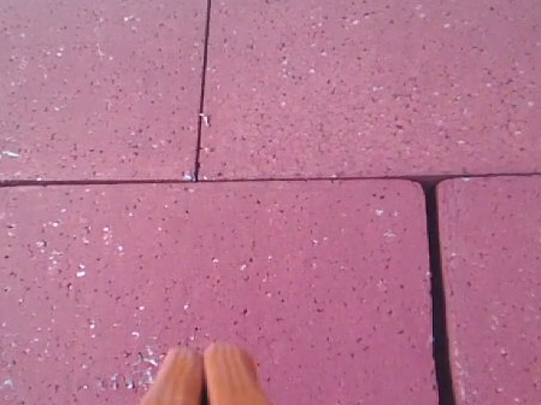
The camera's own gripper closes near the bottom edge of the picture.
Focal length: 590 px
Q: Forward gap along the approach axis between gripper tips and the brick at (517, 234)? Report lengths in centimeters. Format: JSON
A: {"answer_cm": 13.3}
Q: What side-to-side motion aligns the claw with the brick at (517, 234)? Report lengths in centimeters. Format: JSON Positive means right.
A: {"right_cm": 13.2}
